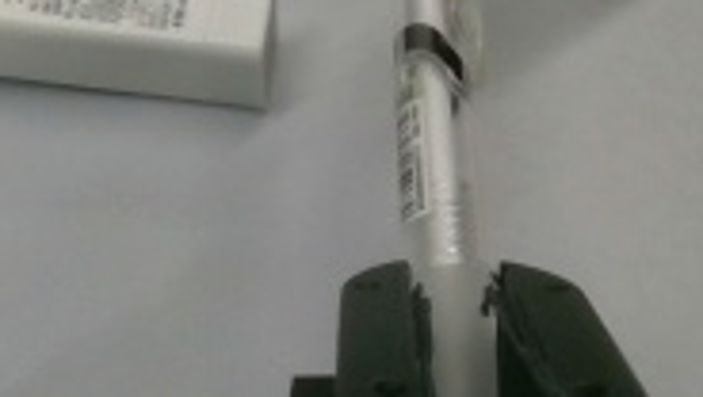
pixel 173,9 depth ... 0.167 metres.
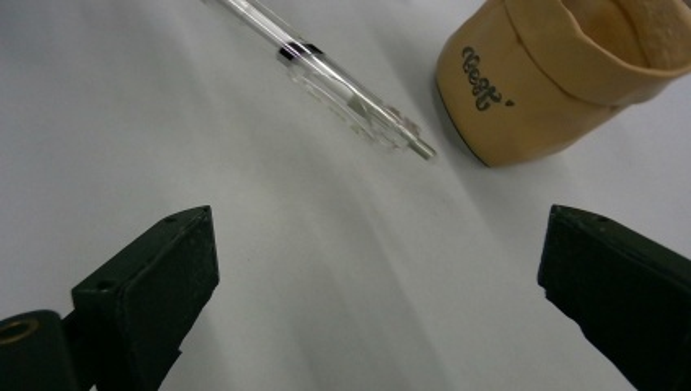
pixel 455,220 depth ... 0.170 metres.
